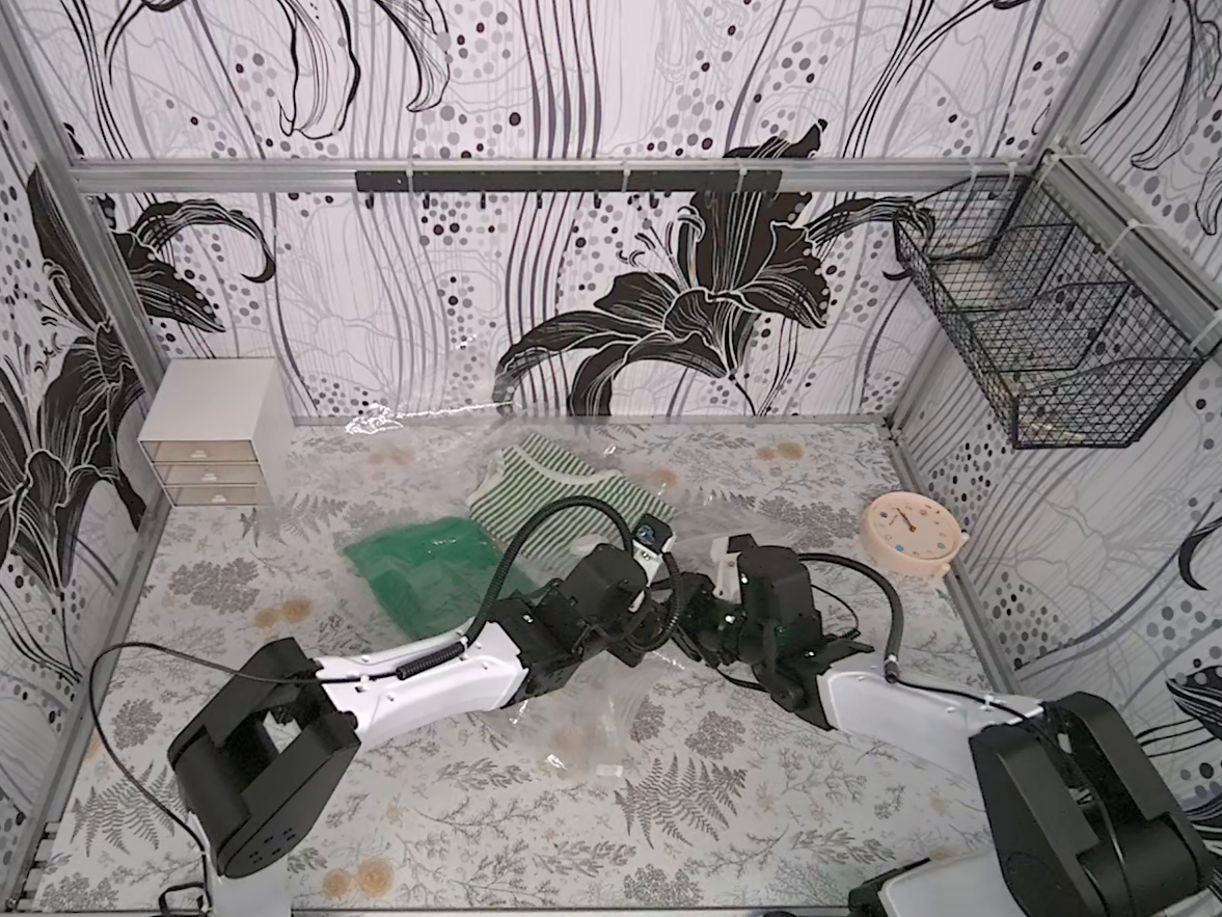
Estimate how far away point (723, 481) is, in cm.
115.5
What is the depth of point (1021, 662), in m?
0.995
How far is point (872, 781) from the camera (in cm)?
86.4
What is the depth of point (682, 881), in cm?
80.2
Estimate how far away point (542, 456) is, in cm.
117.5
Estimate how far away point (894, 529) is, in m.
1.064
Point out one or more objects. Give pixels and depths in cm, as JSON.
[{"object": "pink round clock", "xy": [906, 534], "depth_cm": 105.8}, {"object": "white three-drawer organizer", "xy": [215, 431], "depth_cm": 102.5}]
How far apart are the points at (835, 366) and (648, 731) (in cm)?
66.8
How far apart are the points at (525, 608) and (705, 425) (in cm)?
68.4
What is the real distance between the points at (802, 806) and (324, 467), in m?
0.794
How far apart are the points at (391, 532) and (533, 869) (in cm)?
47.8
